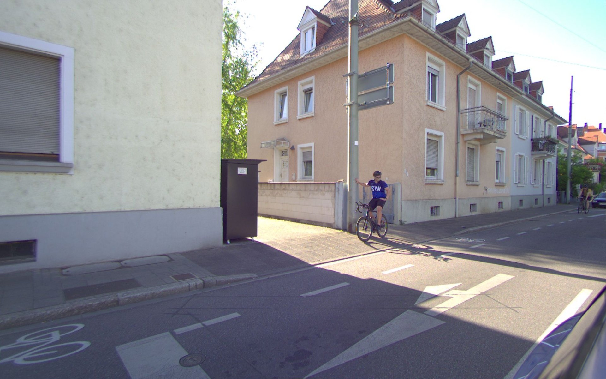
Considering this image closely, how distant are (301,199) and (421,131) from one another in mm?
5779

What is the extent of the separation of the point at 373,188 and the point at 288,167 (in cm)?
893

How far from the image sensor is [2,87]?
496 centimetres

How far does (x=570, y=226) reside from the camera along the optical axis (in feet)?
41.6

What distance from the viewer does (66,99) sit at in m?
5.35

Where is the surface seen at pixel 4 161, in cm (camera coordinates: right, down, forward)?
(-448, -35, 478)

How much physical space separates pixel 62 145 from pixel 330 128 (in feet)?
37.2

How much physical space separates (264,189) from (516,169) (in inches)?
695

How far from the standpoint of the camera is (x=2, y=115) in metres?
4.95

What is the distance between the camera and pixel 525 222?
13.9 meters

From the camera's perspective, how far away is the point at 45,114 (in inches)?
209

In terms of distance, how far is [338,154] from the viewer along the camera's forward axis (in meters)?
14.7

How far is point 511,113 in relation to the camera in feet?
65.8

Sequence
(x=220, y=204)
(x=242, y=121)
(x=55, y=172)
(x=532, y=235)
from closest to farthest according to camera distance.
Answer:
(x=55, y=172) < (x=220, y=204) < (x=532, y=235) < (x=242, y=121)

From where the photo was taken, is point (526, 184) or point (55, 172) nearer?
point (55, 172)

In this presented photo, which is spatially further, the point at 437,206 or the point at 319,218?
the point at 437,206

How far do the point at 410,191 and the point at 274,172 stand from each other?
860 cm

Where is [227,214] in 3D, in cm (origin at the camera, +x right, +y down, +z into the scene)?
(-170, 65, 741)

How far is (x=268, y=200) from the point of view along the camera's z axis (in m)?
13.1

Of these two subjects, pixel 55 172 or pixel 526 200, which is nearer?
pixel 55 172

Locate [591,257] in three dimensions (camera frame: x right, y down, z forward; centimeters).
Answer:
(645, 152, 690)

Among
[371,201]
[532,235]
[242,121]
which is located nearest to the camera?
[371,201]

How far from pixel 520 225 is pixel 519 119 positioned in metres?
11.3
